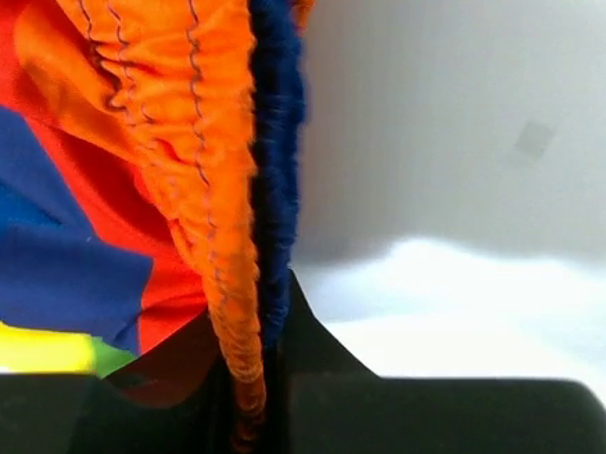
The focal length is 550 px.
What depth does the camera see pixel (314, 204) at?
15.8 cm
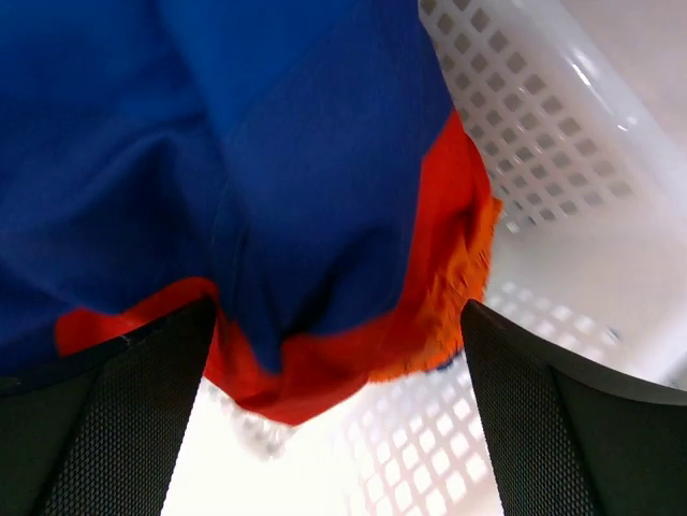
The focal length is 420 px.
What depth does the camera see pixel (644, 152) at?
14.9 cm
